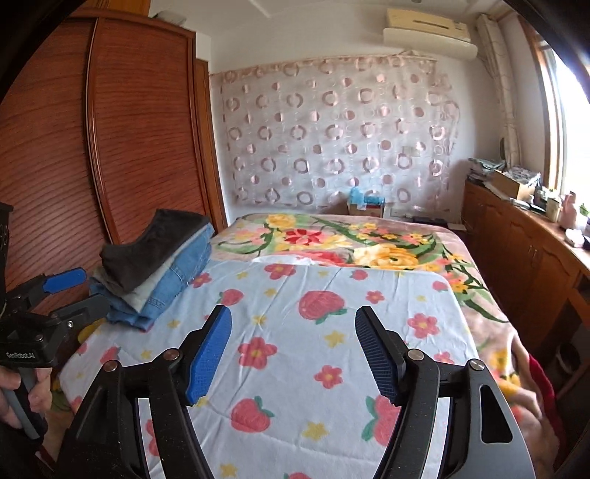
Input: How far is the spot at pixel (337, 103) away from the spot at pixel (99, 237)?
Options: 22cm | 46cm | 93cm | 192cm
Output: 192cm
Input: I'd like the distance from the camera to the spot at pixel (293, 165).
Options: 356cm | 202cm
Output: 202cm
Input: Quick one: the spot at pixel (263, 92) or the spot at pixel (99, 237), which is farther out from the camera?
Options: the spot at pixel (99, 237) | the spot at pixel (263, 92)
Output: the spot at pixel (263, 92)
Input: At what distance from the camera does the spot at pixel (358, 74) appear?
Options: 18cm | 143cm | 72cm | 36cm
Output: 143cm
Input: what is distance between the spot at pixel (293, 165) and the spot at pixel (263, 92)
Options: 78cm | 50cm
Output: 78cm
